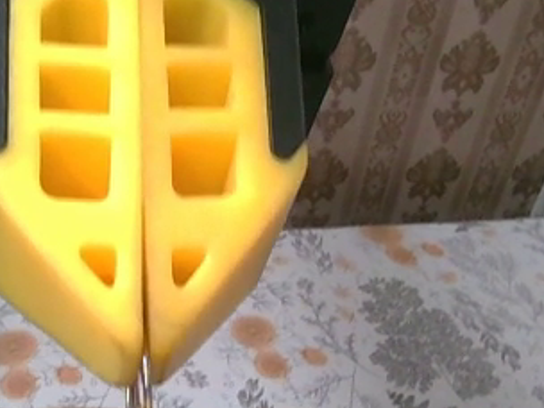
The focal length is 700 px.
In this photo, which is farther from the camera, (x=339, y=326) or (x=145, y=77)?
(x=339, y=326)

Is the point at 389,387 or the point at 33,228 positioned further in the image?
the point at 389,387

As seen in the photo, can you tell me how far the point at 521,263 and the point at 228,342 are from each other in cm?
34.3

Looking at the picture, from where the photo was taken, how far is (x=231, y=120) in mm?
108

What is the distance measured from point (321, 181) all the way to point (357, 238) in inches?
3.79

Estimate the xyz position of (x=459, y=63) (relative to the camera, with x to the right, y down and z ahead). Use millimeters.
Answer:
(195, -148, 779)

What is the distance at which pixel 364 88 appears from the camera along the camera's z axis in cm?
76.1

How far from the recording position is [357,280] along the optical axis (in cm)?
68.9

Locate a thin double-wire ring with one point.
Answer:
(140, 396)

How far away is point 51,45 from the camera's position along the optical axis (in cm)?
10.3

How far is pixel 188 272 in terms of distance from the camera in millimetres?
102

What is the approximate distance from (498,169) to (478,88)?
12.3 cm

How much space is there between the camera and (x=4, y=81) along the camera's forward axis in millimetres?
100

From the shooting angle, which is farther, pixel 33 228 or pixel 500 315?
pixel 500 315

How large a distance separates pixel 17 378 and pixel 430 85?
0.522 metres

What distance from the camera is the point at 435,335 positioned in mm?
638

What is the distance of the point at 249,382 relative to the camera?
55.4cm

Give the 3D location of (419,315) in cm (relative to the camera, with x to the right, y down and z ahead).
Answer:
(13.3, 10.3, 65.9)
